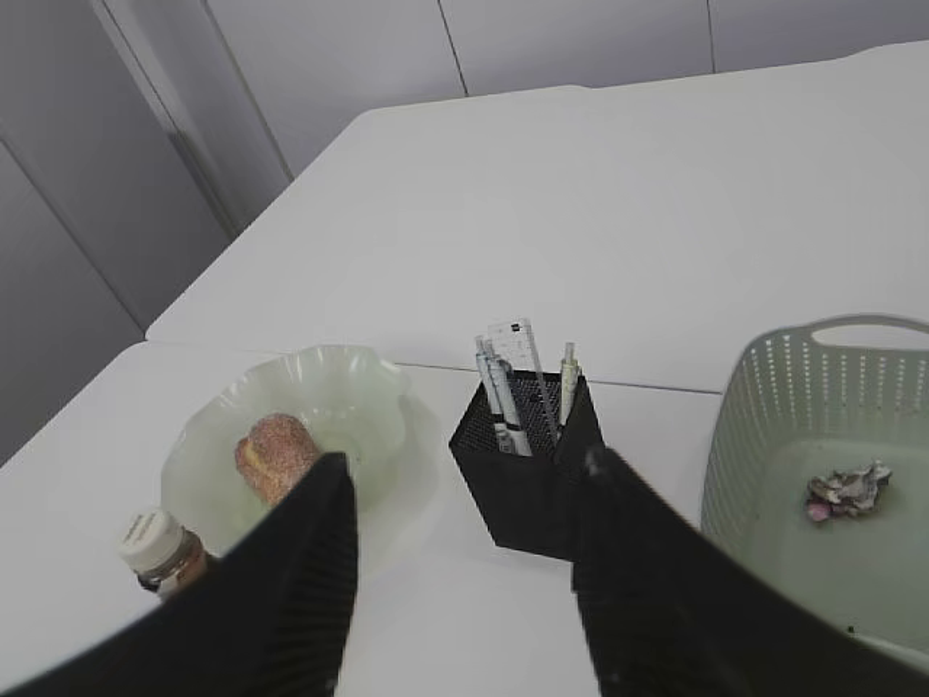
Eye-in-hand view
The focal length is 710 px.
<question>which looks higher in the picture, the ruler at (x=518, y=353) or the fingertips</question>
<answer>The ruler at (x=518, y=353).</answer>
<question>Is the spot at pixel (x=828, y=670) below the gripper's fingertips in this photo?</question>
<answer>Yes.</answer>
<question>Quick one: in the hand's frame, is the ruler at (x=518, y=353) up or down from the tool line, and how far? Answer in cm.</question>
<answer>14 cm down.</answer>
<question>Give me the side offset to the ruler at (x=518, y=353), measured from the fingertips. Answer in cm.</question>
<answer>4 cm right.</answer>
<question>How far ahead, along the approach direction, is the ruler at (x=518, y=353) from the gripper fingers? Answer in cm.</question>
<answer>32 cm.</answer>
